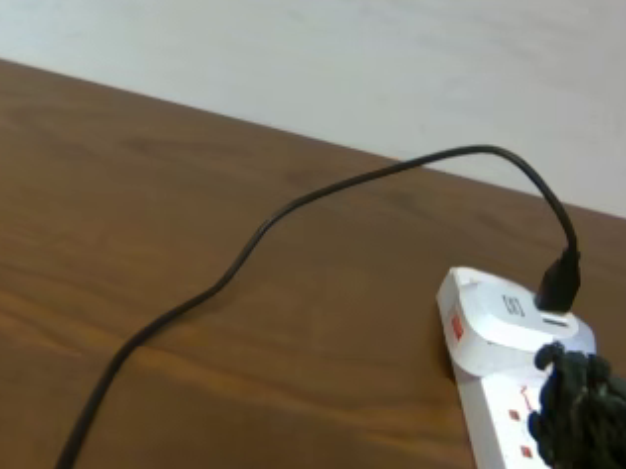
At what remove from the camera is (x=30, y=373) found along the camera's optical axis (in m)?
0.30

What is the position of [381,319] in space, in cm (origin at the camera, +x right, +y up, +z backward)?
(4.0, -5.1, -41.0)

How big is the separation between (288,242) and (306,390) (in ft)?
0.44

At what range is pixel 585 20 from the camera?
0.56 meters

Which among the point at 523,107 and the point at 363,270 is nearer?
the point at 363,270

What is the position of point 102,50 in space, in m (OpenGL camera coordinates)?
(-0.197, 0.173, -0.571)

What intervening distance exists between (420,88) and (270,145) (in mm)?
144

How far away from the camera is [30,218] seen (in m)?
0.39

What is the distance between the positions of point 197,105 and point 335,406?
35.4cm

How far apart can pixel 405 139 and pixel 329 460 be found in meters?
0.37

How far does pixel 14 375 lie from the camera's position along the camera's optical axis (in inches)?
11.53

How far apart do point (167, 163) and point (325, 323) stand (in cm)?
19.5

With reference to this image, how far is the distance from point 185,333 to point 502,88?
38.3cm

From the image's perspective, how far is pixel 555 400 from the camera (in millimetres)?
94

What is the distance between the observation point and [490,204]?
588 millimetres

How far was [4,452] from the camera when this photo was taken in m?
0.26

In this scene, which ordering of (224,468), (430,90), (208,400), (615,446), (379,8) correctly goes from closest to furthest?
(615,446)
(224,468)
(208,400)
(379,8)
(430,90)

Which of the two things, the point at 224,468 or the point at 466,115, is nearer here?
the point at 224,468

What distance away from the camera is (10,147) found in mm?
454

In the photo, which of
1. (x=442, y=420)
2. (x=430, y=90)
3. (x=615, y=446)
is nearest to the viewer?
(x=615, y=446)

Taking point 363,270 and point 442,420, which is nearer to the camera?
point 442,420

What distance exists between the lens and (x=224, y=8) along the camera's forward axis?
0.55m

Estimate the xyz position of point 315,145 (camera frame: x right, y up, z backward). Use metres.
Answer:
(0.001, 0.083, -0.601)
